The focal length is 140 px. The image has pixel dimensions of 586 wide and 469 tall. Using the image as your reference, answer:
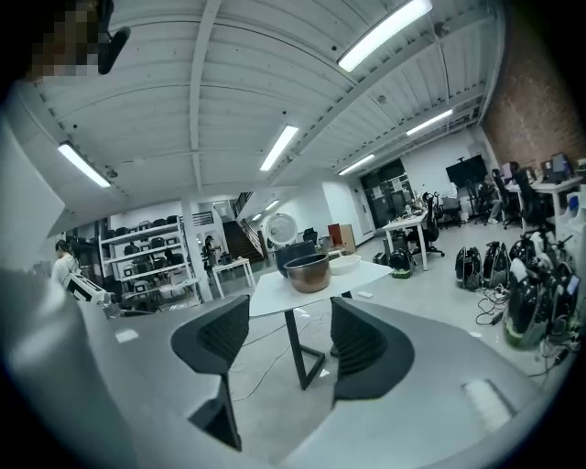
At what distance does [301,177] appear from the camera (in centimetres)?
454.1

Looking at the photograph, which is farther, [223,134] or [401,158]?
[401,158]

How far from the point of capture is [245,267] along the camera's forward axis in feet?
10.899

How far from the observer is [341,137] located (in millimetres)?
2737

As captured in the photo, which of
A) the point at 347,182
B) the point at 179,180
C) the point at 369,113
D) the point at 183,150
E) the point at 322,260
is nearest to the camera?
the point at 322,260

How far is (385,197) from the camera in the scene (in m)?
4.314

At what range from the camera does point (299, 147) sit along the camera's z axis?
2.705m

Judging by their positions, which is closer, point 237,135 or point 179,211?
point 237,135

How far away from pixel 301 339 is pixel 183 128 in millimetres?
3039

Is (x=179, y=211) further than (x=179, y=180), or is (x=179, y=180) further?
(x=179, y=211)

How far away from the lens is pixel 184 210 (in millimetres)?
2952

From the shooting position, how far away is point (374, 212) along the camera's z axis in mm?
4800

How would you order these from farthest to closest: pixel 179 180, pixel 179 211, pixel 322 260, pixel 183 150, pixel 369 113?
1. pixel 179 211
2. pixel 179 180
3. pixel 369 113
4. pixel 183 150
5. pixel 322 260

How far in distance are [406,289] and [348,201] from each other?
11.900ft

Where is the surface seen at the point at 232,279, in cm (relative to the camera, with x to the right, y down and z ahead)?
(-159.4, 135.1, 352.6)

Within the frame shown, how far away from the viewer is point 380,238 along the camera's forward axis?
4.470 metres

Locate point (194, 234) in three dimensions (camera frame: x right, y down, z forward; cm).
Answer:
(-235.9, 8.6, 303.2)

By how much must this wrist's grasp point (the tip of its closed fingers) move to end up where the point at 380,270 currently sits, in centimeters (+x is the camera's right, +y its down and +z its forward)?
(44.9, 14.4, 49.2)

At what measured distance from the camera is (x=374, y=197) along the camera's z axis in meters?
4.655

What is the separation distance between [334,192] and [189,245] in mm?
4356

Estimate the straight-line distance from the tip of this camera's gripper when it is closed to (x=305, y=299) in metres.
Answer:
0.524

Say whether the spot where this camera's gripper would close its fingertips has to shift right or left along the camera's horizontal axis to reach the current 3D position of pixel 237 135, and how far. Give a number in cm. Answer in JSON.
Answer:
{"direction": "left", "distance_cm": 88.7}

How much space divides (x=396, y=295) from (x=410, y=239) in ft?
4.041

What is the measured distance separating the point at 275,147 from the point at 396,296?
8.876ft

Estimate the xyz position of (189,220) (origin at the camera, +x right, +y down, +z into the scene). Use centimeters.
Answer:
(-250.3, -25.4, 299.1)

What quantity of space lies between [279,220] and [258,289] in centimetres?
55.6

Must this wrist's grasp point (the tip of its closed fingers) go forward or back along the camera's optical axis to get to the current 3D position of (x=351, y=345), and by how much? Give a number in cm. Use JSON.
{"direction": "back", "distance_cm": 4.8}
